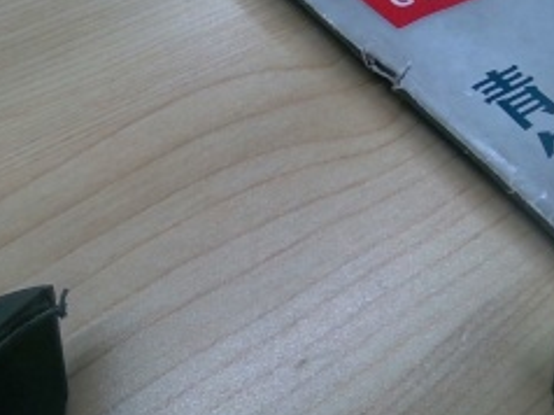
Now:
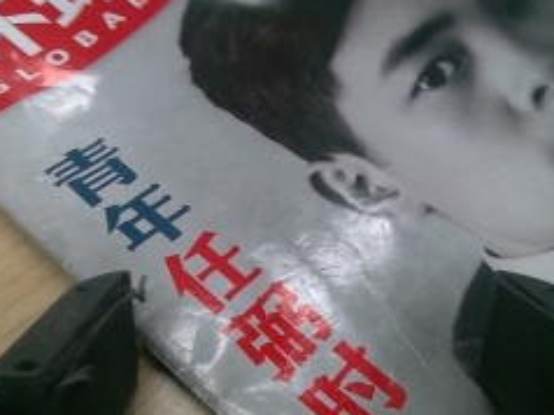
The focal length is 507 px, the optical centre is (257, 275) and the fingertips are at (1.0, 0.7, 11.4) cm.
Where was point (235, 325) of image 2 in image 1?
out of view
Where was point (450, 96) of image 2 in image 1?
out of view
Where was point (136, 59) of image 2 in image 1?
out of view
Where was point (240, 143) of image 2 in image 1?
out of view
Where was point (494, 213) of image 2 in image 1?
out of view
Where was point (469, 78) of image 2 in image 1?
out of view
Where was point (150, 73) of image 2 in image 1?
[547, 9]
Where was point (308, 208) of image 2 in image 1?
out of view
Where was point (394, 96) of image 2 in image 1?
out of view
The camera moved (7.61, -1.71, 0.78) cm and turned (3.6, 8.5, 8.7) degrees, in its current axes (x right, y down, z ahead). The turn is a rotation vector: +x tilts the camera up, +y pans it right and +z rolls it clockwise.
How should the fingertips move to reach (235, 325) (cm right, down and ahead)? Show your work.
Match in image 1: out of view, so can't triangulate
Depth by eye ≈ 9.4 cm
Right of the camera = (x - centre x) * depth / focal length = (235 - 257) * 9.4 / 507 = -0.4 cm
Down from the camera = (y - centre y) * depth / focal length = (325 - 275) * 9.4 / 507 = 0.9 cm
Offset = (right, down, depth) - fingertips = (-0.4, 0.9, 9.4) - (1.0, 0.7, 11.4) = (-1.4, 0.2, -2.0) cm
Would closing now pinch that exact spot? yes
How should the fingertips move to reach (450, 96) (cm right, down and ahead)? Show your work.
Match in image 1: out of view, so can't triangulate
Depth by eye ≈ 12.8 cm
Right of the camera = (x - centre x) * depth / focal length = (450 - 257) * 12.8 / 507 = 4.9 cm
Down from the camera = (y - centre y) * depth / focal length = (96 - 275) * 12.8 / 507 = -4.5 cm
Offset = (right, down, depth) - fingertips = (4.9, -4.5, 12.8) - (1.0, 0.7, 11.4) = (3.9, -5.2, 1.4) cm
Would closing now pinch that exact spot? no
